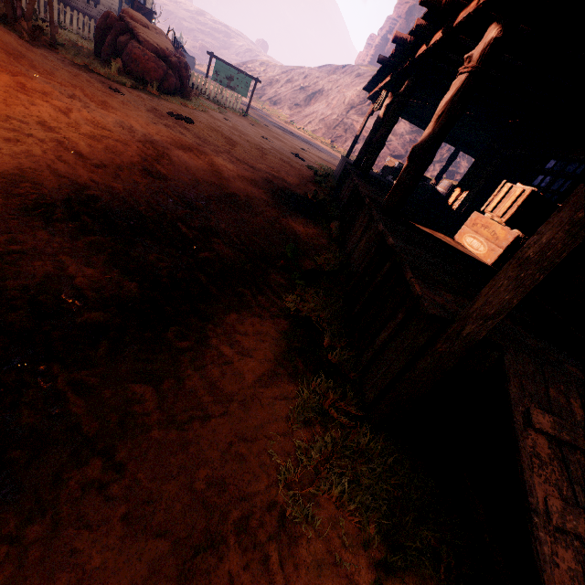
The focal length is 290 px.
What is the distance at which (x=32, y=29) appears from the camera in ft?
27.3

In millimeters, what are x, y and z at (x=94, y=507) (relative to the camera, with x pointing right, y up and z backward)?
(-806, -877, -1191)

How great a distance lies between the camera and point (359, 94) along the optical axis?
148ft

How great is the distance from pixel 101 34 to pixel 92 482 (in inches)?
611

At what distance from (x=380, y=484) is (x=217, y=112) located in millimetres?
16487

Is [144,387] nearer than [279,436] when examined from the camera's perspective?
Yes

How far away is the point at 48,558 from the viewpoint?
1.04 m

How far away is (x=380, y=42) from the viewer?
63.9 m

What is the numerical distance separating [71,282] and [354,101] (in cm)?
5296

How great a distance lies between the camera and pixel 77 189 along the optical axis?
310cm

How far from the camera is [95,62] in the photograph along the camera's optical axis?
32.2 feet

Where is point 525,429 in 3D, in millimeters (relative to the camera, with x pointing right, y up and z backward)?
(1265, -743, -1591)

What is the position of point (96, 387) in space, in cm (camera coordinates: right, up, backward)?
(-105, -51, -156)

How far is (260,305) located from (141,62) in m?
12.0

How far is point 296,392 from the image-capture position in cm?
213

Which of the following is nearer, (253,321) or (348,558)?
(348,558)

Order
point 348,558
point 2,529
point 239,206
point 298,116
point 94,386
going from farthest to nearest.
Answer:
point 298,116, point 239,206, point 94,386, point 348,558, point 2,529

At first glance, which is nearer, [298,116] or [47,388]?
[47,388]

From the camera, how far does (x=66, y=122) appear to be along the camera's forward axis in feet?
15.0

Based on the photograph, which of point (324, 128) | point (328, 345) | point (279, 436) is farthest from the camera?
point (324, 128)

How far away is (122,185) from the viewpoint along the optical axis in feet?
11.9

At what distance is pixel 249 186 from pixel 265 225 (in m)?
1.83

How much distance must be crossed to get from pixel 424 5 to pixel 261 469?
588 centimetres
